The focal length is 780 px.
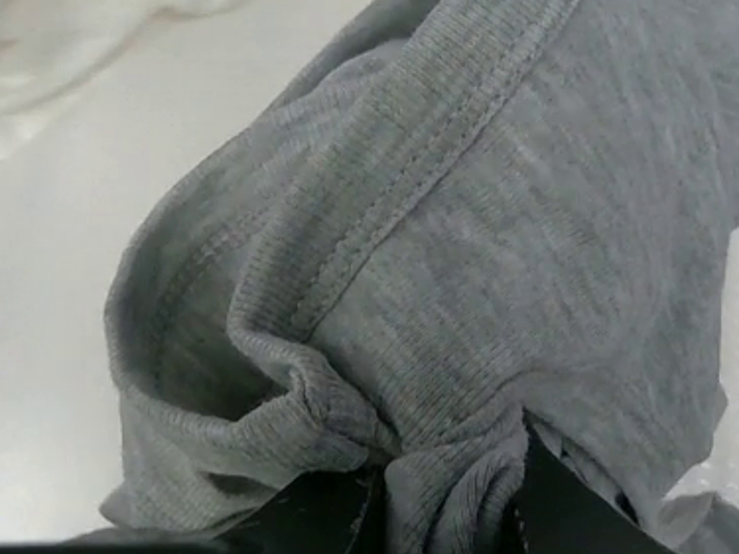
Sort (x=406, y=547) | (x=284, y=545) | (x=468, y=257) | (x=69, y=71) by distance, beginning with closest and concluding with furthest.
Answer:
1. (x=284, y=545)
2. (x=406, y=547)
3. (x=468, y=257)
4. (x=69, y=71)

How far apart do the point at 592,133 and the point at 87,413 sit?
1.209 feet

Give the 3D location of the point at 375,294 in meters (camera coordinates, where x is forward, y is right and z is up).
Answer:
(0.120, 0.001, -0.003)

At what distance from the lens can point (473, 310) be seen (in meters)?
0.119

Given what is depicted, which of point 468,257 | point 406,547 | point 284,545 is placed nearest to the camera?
point 284,545

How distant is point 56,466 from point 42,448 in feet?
0.041

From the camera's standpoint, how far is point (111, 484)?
0.416m

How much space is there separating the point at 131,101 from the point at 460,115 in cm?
39.8

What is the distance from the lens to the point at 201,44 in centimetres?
48.7

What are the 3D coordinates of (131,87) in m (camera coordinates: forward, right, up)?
(0.482, -0.141, 0.113)

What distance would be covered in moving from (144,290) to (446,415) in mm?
52

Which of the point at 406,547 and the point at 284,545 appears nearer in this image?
the point at 284,545

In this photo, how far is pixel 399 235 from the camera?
12.2 cm

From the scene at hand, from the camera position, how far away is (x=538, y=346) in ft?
0.398

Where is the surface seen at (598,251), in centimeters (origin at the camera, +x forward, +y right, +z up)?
(12.6, 3.8, 0.4)

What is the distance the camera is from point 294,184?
120 mm

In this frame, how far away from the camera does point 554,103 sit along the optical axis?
0.404 ft

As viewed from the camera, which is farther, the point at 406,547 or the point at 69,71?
the point at 69,71

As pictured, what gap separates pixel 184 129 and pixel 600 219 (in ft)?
1.259

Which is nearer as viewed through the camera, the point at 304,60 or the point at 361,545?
the point at 361,545

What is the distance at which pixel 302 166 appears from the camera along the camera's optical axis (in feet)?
0.429

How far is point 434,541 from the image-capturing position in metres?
0.102

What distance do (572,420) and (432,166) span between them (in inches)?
1.92
